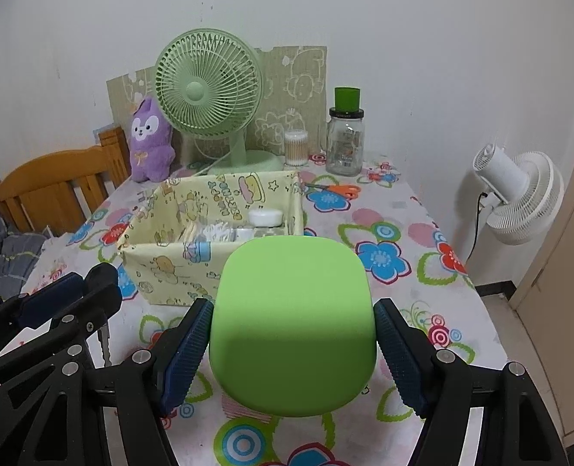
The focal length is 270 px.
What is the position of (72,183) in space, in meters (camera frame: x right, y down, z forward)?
(-0.754, -0.176, 0.700)

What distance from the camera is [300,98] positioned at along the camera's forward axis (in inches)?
23.33

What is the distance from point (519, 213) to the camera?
0.48 metres

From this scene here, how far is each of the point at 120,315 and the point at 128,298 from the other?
0.03 m

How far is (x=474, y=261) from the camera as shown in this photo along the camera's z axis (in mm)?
951

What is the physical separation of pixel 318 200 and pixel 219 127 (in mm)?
226

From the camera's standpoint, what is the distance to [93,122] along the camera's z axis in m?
0.60

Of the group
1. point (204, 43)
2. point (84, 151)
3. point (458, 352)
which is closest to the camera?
point (458, 352)

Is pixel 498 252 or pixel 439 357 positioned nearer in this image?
pixel 439 357

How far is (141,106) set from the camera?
1.809ft

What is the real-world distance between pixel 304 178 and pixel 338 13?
418mm

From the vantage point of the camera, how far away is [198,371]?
232mm

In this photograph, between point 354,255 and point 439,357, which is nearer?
point 439,357

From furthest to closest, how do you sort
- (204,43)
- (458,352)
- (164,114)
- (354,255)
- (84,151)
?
(84,151) → (164,114) → (204,43) → (458,352) → (354,255)

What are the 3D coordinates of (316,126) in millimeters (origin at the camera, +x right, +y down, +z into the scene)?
(74, -270, 635)

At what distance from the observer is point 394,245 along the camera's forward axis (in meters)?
0.37

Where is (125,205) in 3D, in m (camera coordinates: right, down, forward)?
(-0.367, -0.063, 0.522)

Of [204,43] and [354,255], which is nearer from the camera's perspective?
[354,255]

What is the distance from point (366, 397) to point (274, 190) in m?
0.28

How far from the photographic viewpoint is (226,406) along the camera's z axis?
0.666ft

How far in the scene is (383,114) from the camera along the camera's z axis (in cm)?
60.7

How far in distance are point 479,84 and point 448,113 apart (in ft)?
0.48

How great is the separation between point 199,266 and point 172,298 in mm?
77
